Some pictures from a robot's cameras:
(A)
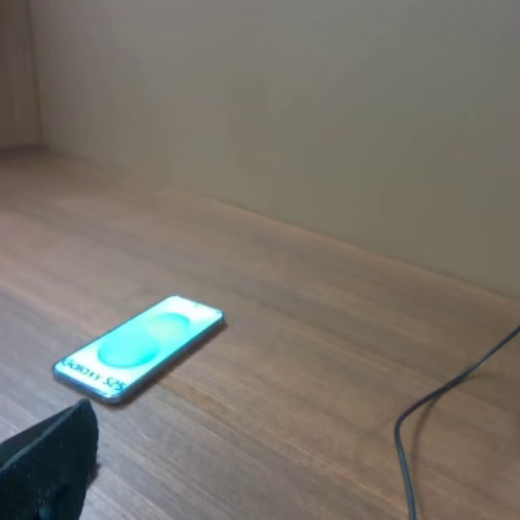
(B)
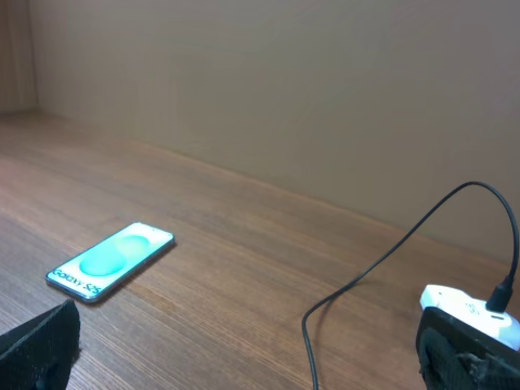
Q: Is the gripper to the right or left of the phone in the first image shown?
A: right
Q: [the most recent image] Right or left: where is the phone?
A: left
